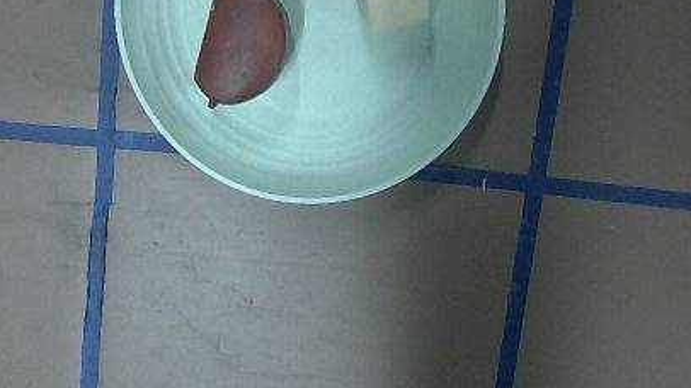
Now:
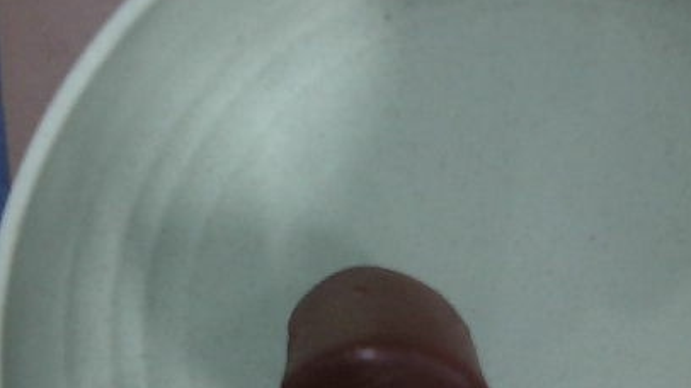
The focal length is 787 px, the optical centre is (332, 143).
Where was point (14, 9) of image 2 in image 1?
out of view
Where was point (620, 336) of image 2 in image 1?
[347, 13]
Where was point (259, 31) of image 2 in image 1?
out of view
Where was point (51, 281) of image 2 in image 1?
out of view
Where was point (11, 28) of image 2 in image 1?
out of view
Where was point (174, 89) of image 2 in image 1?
out of view
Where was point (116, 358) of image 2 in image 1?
out of view
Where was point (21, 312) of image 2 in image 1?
out of view
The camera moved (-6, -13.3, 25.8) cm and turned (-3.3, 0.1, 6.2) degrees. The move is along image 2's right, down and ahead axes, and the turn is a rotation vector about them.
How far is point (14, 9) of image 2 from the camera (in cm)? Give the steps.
In image 1: out of view, so can't triangulate
Depth by eye: about 14.6 cm
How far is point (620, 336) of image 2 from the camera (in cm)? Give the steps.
In image 1: (347, 13)
Lens distortion: small
Corrected for the turn = (347, 13) rotated by (3.3, -0.1, -6.2) degrees = (329, -35)
Disparity in y = -35 - 336 = -371 px
Pixels from centre = -35 - 143 = -178 px
Depth = (focal length * move down - pixels from centre * move ahead) / disparity = (787 * (-13.3) - (-178) * 25.8) / (-371) = (-10467.1 - (-4592.4)) / (-371) = -5874.7 / (-371) = 15.8 cm
